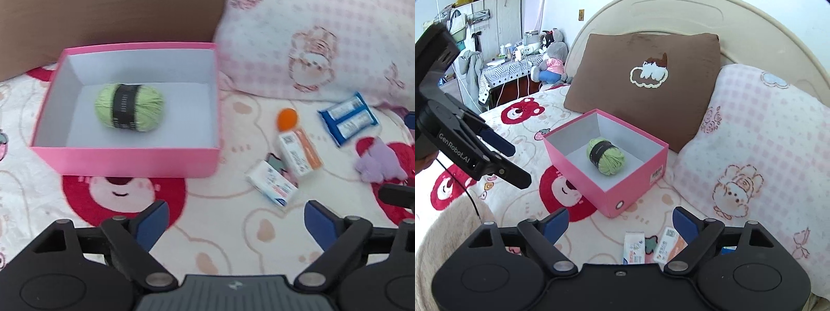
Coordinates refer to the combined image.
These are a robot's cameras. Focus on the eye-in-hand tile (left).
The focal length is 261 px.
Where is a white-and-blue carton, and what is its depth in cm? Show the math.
Position in the image: (271, 185)
Endpoints: (253, 168), (290, 199)
Apparent size = √((290 - 253)² + (199 - 168)²) = 48 px
Real size ≈ 7.8 cm
Depth = focal length · real size / apparent size = 261 · 7.8 / 48 = 42.4 cm
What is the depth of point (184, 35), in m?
0.495
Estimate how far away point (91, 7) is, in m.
0.403
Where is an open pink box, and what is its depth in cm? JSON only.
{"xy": [127, 158], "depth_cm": 33.6}
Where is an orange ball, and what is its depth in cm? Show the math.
Position in the image: (287, 119)
Endpoints: (287, 107), (287, 131)
Apparent size = 131 - 107 = 24 px
Real size ≈ 4.4 cm
Depth = focal length · real size / apparent size = 261 · 4.4 / 24 = 47.9 cm
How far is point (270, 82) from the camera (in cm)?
49.9
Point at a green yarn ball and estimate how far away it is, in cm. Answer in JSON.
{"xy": [129, 107], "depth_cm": 39.3}
